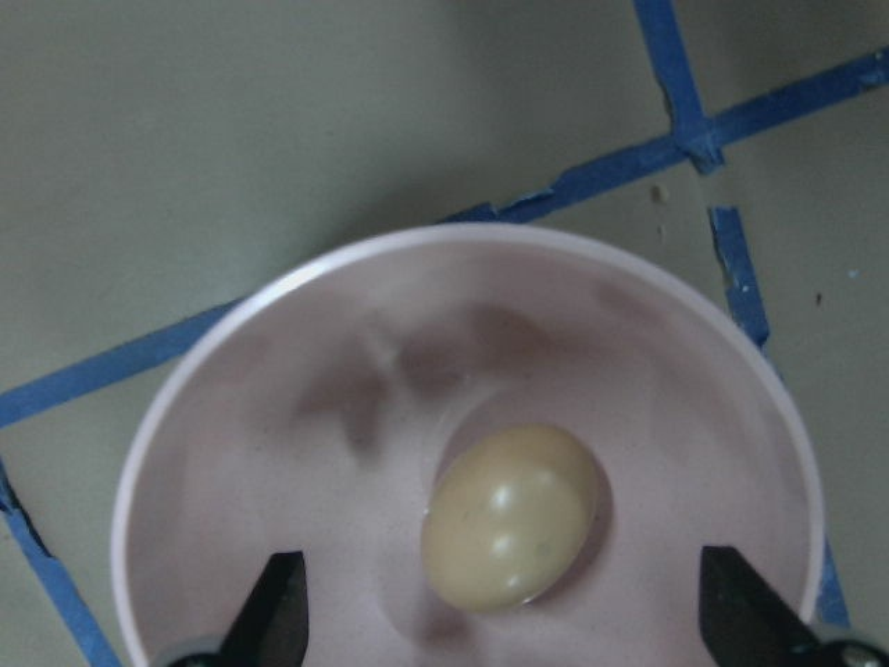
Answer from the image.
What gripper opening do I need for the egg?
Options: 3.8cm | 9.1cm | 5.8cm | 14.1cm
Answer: 5.8cm
